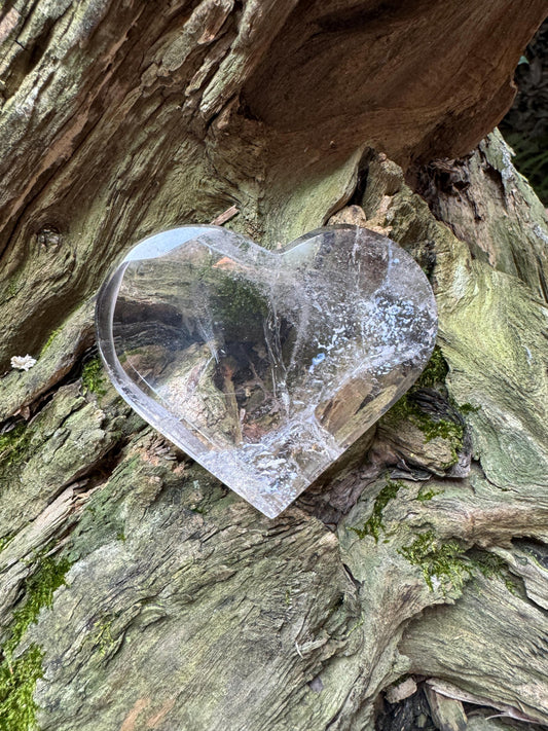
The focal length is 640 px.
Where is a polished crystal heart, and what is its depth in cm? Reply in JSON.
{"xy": [266, 346], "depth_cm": 14.4}
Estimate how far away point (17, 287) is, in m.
0.152
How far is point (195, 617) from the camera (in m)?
0.132
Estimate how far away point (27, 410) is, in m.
0.147
